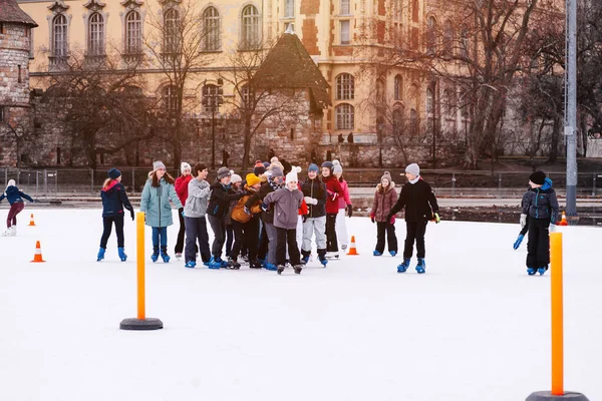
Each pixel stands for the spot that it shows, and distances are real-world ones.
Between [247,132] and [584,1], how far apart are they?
21778mm

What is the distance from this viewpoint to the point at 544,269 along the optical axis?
19219 mm

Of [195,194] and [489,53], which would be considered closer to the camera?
[195,194]

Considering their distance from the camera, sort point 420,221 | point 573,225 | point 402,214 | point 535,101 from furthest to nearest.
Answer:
point 535,101
point 402,214
point 573,225
point 420,221

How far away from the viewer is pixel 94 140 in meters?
72.7

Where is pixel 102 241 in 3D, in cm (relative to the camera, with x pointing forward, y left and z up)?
(2205, 324, -66)

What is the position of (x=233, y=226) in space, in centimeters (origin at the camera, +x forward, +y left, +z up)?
(2077, 104, -39)

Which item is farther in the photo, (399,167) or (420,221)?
(399,167)

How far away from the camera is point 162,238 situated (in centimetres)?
2184

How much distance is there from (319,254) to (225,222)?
157 centimetres

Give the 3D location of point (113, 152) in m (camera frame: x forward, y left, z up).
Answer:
(73.94, 10.26, 2.61)

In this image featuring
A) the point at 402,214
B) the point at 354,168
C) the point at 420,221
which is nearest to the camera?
the point at 420,221

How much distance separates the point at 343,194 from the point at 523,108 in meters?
41.6

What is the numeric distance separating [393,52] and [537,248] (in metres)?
44.7

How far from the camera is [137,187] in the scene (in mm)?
65812

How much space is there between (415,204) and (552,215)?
6.44ft

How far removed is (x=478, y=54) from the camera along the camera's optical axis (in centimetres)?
7050

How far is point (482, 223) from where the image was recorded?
1368 inches

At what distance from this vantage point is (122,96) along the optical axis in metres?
71.0

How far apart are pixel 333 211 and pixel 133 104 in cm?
5025

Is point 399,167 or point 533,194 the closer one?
point 533,194

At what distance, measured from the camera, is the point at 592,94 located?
61125 millimetres

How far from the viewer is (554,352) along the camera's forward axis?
339 inches
